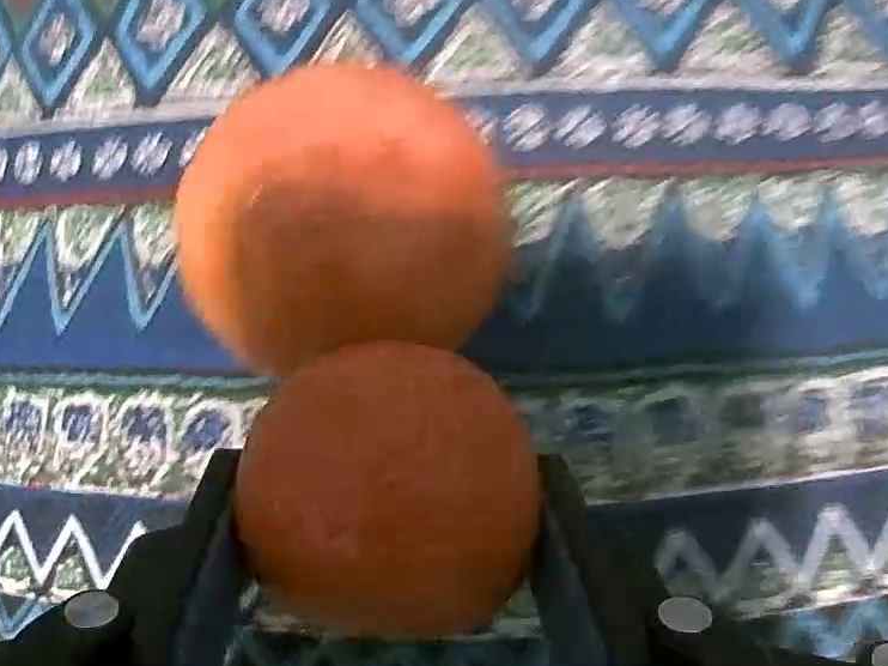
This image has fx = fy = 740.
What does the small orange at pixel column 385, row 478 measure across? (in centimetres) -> 4.2 centimetres.
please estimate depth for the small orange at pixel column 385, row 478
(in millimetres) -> 90 millimetres.
